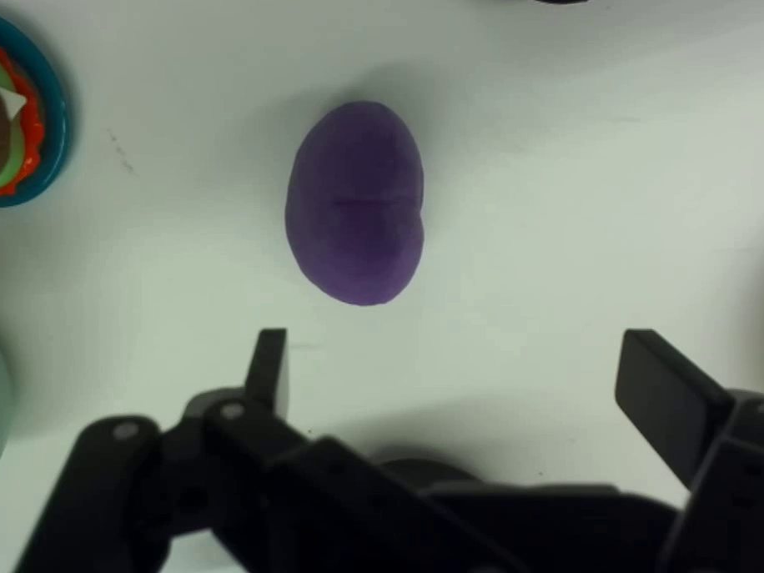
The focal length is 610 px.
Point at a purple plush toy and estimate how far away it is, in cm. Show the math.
Position in the image: (354, 200)
Opposite edges: (354, 103), (354, 304)
Size in pixels = 304 - 103 = 201 px
Actual size ≈ 8.4 cm
Depth = focal length × actual size / size in pixels = 610 × 8.4 / 201 = 25.5 cm
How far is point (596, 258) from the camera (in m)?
0.304
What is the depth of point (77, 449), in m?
0.104
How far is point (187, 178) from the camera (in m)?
0.316
